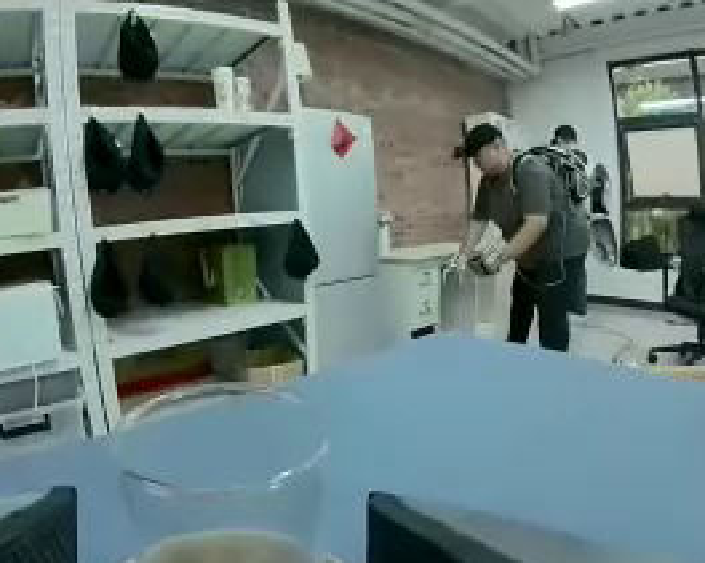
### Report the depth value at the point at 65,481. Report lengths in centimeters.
~25.6 centimetres

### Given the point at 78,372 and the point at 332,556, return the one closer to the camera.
the point at 332,556

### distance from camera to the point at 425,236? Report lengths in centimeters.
~364.3 centimetres

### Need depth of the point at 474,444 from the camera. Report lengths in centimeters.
~36.4 centimetres

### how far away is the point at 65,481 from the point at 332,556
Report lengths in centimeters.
~22.8 centimetres

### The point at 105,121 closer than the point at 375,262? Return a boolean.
true

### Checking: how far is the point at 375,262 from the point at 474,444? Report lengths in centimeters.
~187.5 centimetres

